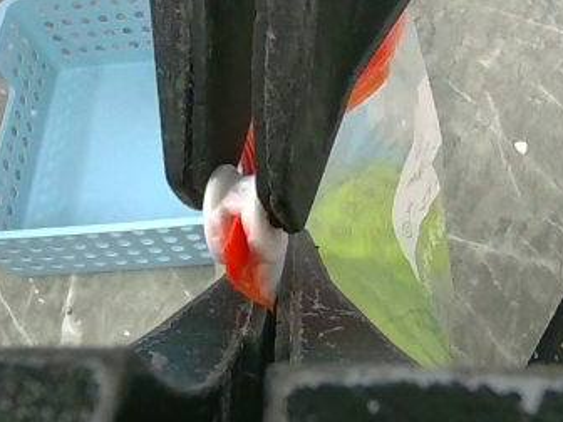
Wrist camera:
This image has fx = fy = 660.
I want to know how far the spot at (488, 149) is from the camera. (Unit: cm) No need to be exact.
47 centimeters
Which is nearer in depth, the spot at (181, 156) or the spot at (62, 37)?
the spot at (181, 156)
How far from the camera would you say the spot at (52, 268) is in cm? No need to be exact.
46 centimeters
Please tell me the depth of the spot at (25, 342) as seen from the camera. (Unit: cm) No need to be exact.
46 centimeters
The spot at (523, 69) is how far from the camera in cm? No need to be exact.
49 centimeters
